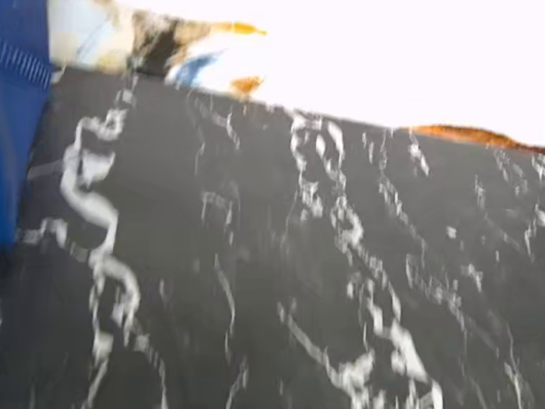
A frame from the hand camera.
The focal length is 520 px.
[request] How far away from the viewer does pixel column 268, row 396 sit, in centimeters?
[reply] 20.6 centimeters from the camera.
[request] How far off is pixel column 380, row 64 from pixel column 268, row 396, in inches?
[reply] About 9.8 inches, straight-line.
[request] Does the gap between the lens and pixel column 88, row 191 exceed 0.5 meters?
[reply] no
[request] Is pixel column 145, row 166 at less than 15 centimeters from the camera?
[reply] no
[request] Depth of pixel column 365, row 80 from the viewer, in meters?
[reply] It's about 0.380 meters away.
